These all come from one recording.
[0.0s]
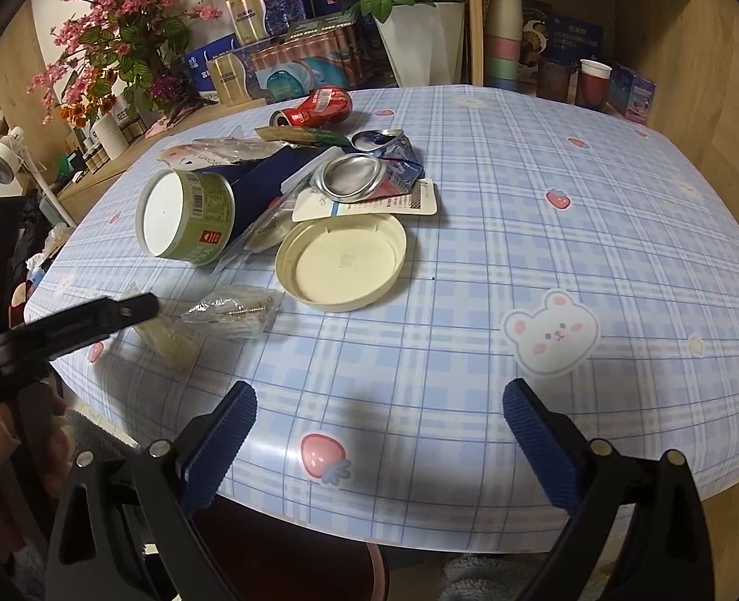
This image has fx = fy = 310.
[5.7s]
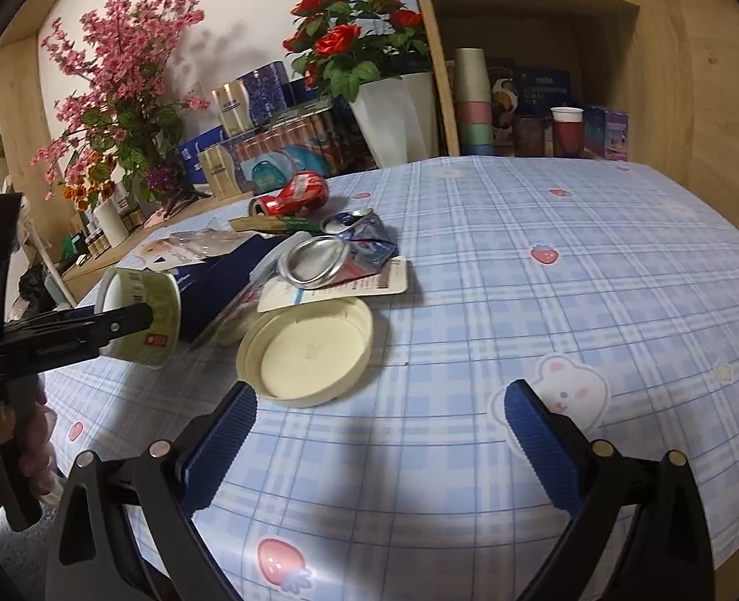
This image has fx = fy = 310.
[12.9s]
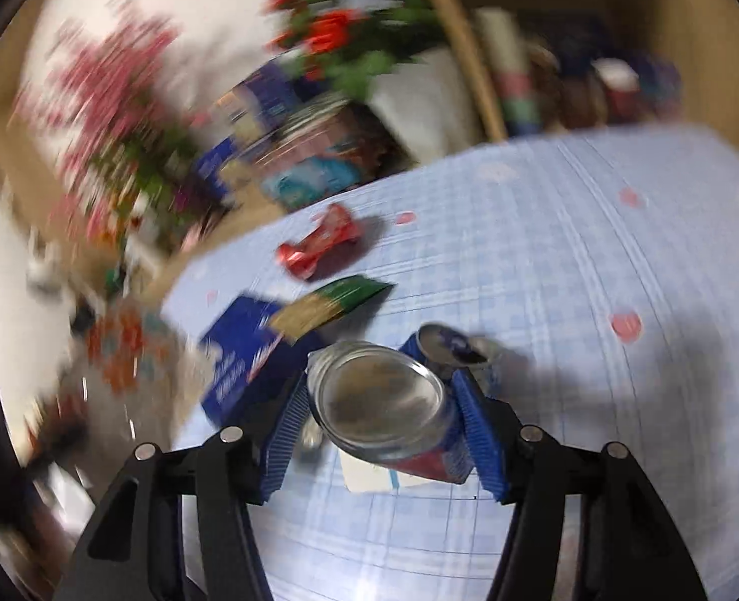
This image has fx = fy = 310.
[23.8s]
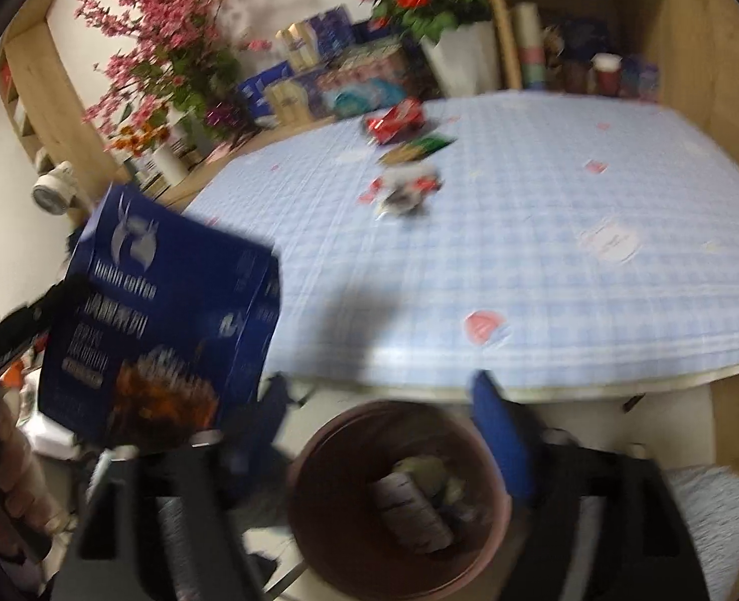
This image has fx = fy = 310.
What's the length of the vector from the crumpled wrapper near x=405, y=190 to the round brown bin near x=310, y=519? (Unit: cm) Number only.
42.1
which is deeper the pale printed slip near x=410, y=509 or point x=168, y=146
point x=168, y=146
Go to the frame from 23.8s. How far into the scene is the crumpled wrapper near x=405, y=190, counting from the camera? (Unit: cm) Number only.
32.3
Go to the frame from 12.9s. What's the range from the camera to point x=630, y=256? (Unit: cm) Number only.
18.1
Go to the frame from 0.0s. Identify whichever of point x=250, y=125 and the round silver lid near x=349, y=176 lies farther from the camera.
point x=250, y=125
